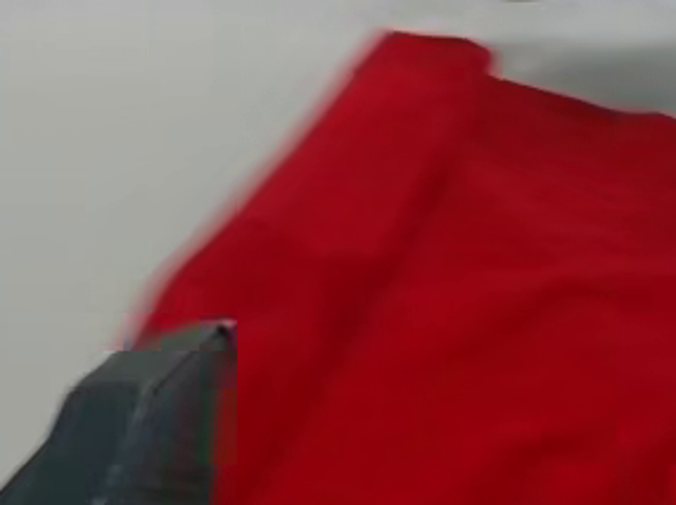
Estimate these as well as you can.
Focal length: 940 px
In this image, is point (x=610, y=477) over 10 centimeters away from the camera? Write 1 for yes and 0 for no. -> 1
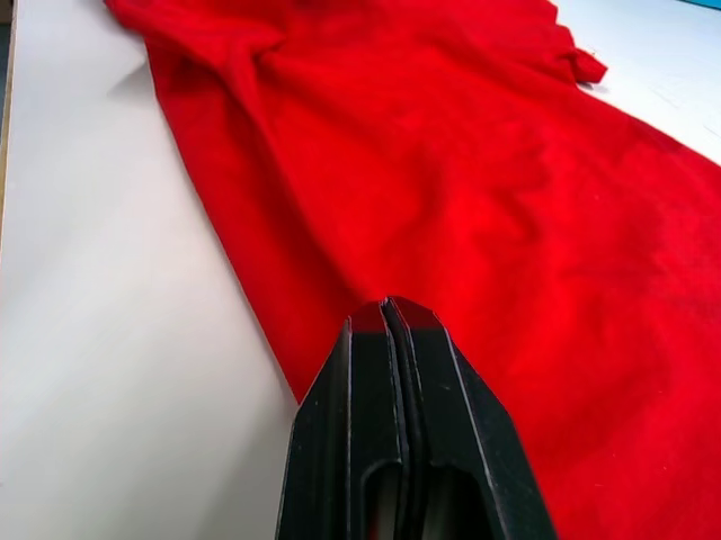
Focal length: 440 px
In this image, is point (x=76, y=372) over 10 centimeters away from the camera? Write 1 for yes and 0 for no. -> 1
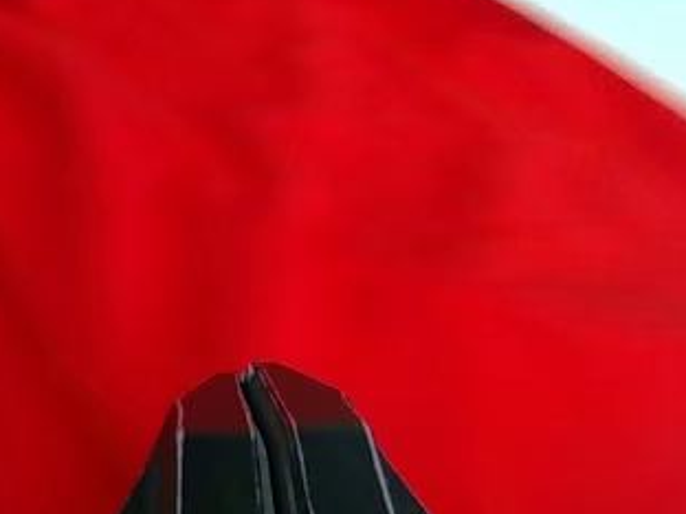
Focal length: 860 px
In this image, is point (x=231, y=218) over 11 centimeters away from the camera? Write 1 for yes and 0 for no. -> 1
